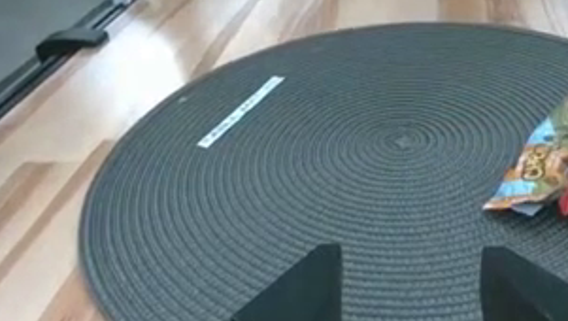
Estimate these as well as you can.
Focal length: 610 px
[request] How much distance separates the camera from the surface at (497,255)? Tell me briefly.
[reply] Somewhere near 9.8 centimeters.
[request] Estimate the camera's range to the surface at (59,255). Answer in a sentence.
[reply] It's about 33.5 centimeters away.
[request] Distance of the surface at (559,301) from the lens? Tell me briefly.
[reply] About 7.8 centimeters.
